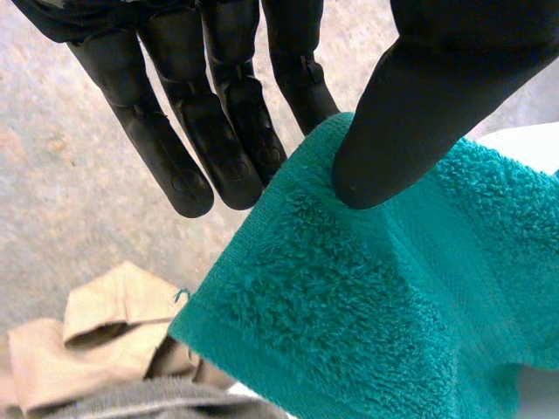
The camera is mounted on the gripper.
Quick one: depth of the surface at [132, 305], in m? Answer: approximately 0.423 m
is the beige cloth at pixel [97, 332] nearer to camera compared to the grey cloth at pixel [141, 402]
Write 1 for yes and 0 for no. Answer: 0
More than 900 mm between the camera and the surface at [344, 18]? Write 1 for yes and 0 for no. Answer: 0
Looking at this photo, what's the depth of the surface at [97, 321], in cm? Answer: approximately 40.1 cm
